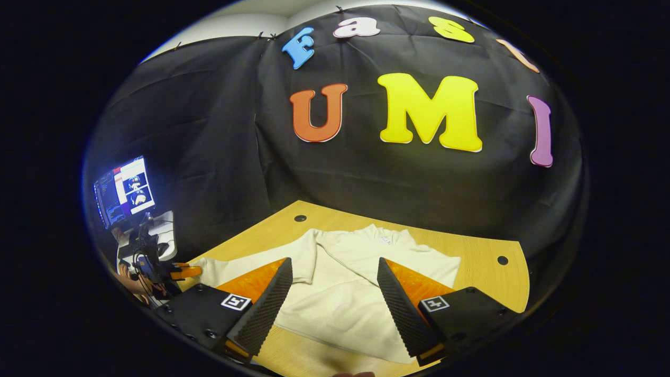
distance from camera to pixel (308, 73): 63.3 centimeters
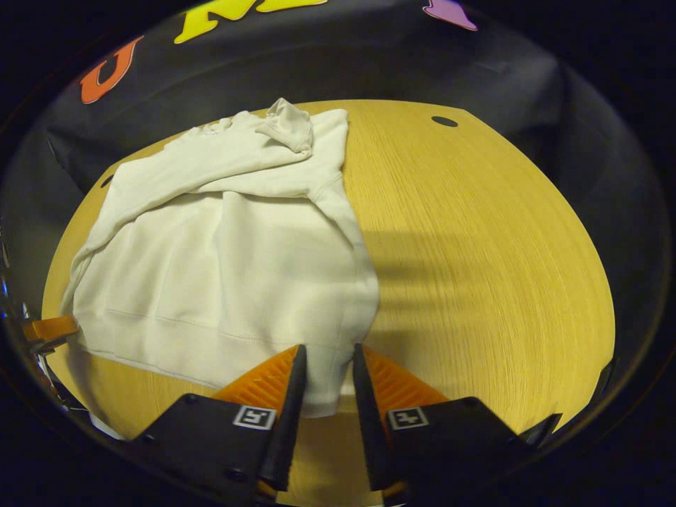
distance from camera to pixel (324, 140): 25.9 centimeters
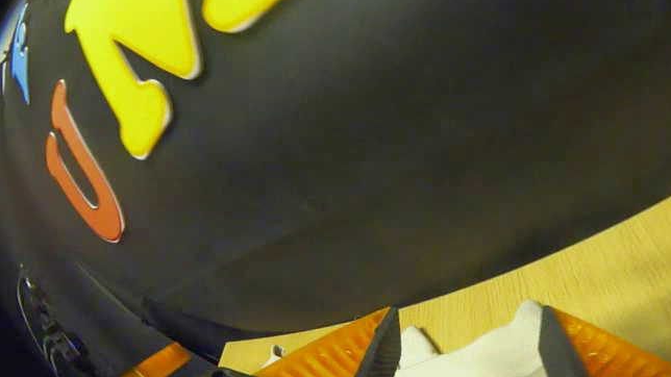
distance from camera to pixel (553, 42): 16.8 centimeters
